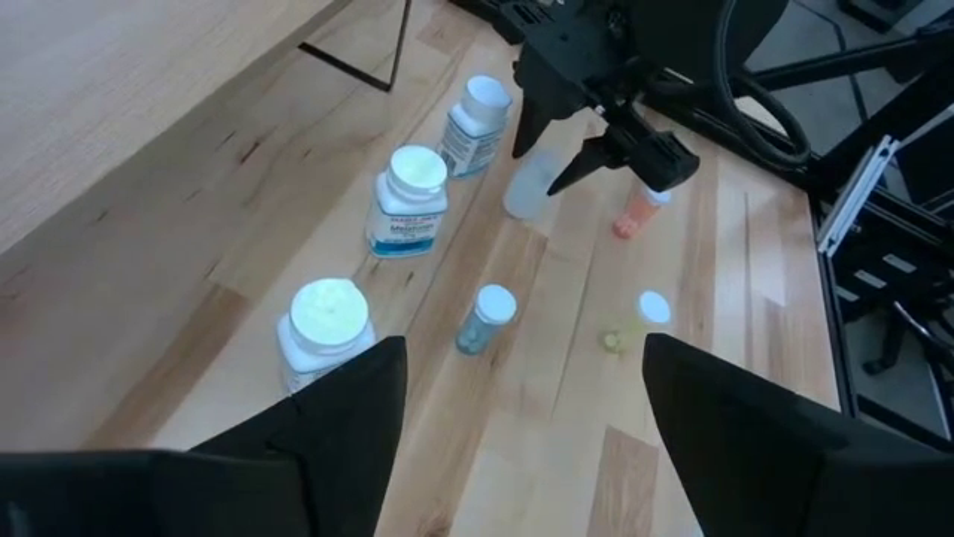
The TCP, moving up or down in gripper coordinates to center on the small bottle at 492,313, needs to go 7.5 centimeters down.
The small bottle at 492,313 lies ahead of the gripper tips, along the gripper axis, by 18.7 centimeters.
